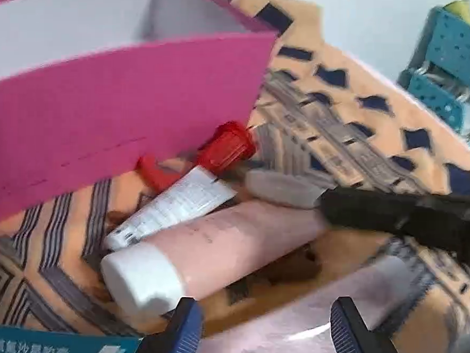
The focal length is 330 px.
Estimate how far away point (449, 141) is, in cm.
40.7
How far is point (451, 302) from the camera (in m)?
0.232
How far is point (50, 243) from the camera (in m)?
0.181
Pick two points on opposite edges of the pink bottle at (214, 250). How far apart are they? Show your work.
Physical size ≈ 4.0 cm
Edges: (201, 217), (228, 285)
Size in the image = √((228 - 201)² + (285 - 217)²) = 73 px
